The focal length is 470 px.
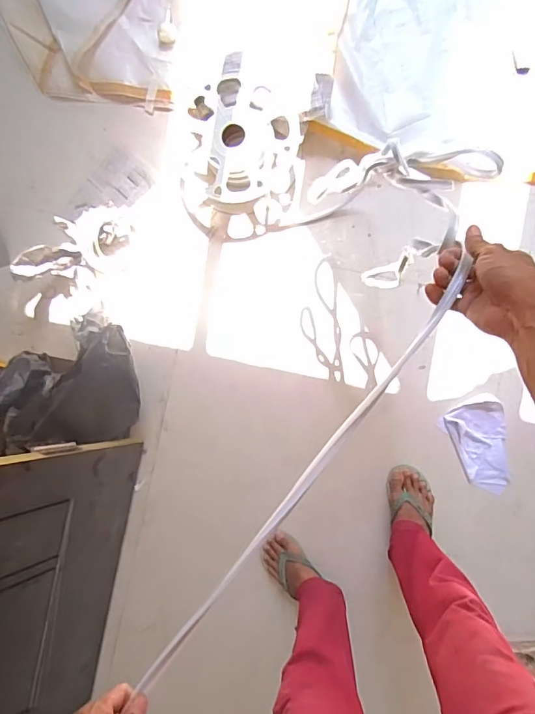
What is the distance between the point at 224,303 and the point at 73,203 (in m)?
0.486

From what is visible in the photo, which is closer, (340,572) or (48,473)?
(48,473)

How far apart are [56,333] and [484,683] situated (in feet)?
3.890

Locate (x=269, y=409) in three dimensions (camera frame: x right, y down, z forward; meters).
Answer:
(0.004, 0.135, 1.207)

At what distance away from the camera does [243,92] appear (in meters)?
1.098

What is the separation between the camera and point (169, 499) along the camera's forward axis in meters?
1.227

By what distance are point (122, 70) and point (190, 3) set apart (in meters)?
0.241

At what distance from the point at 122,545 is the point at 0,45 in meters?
1.392

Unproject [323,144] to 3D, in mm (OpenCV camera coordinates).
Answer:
(138, -519, 1150)

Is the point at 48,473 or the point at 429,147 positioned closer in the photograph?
the point at 48,473

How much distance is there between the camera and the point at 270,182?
1.154 meters

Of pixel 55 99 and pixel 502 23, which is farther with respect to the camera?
pixel 55 99

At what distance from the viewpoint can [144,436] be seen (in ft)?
4.044

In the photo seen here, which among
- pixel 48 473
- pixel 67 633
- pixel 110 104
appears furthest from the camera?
pixel 110 104

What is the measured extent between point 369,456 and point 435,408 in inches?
8.23

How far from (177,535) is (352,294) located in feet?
2.525

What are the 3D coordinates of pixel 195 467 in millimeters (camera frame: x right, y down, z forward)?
(-187, 286, 1218)

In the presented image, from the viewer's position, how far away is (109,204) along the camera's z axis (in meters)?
1.197

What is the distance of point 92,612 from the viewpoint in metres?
1.188

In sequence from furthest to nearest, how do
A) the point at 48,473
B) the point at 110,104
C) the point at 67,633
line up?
the point at 110,104 → the point at 67,633 → the point at 48,473

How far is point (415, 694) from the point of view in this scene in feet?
3.783

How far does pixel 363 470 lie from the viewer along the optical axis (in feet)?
3.993

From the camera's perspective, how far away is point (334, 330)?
1.162m
